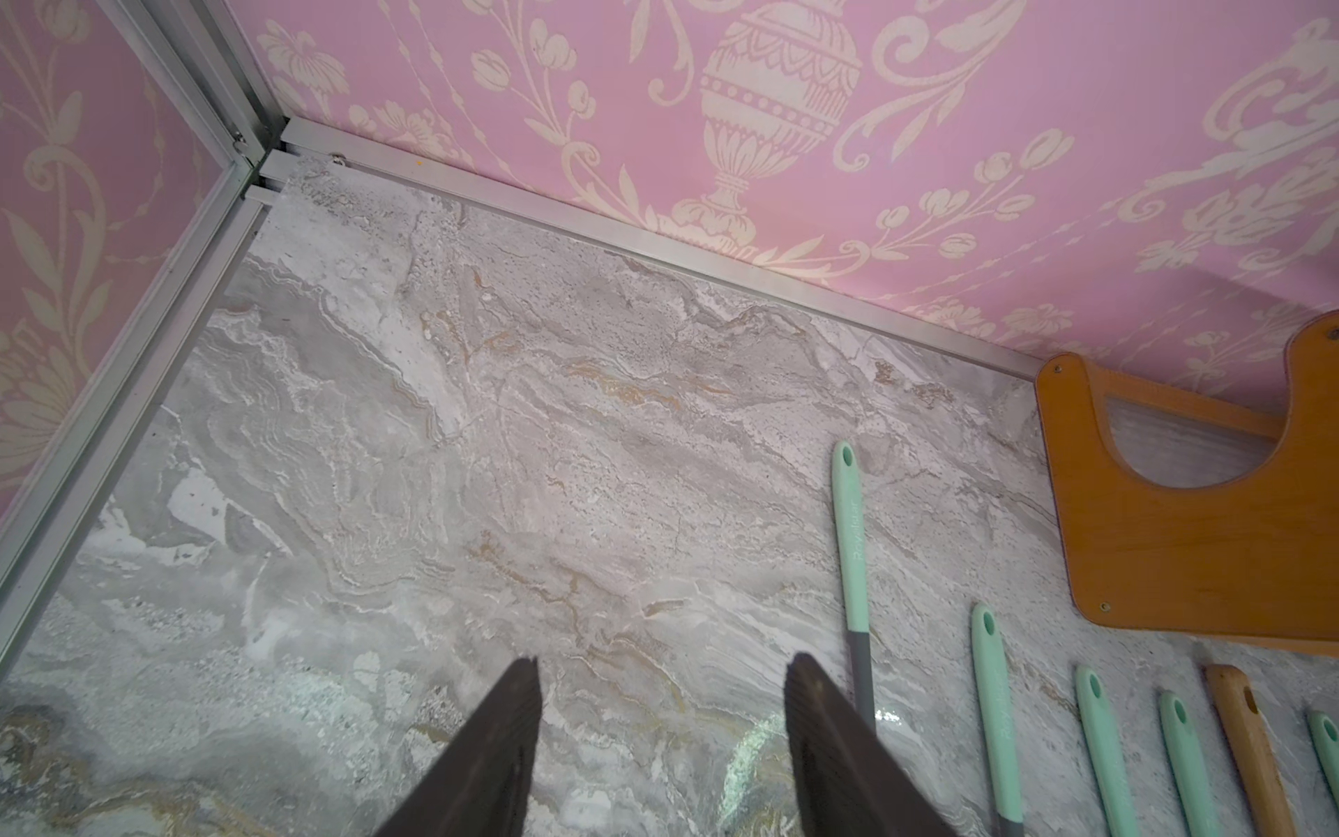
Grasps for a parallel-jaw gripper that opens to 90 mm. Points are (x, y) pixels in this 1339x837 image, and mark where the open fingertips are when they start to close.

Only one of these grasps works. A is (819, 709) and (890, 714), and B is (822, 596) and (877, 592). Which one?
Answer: B

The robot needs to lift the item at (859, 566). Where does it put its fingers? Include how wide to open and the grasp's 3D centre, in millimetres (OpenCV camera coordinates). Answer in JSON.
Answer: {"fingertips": [[823, 566], [872, 568]], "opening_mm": 35, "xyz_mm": [116, 93, 298]}

